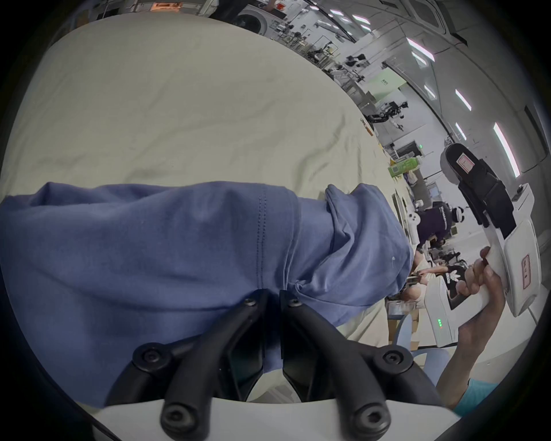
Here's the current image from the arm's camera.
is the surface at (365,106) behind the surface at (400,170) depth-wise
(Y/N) Y
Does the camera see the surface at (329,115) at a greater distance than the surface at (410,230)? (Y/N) N
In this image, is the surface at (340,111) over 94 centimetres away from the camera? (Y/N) N
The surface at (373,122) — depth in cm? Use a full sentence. The surface at (373,122) appears at a camera distance of 309.5 centimetres.
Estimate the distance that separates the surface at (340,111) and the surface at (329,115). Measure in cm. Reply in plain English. Straight-line distance, the surface at (340,111) to the surface at (329,115): 17.5 centimetres.
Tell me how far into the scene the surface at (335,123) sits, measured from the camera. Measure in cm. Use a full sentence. From where the picture was taken, the surface at (335,123) is about 34.6 centimetres away.
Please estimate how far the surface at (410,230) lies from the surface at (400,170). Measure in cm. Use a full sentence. The direct distance between the surface at (410,230) and the surface at (400,170) works out to 28.0 centimetres.
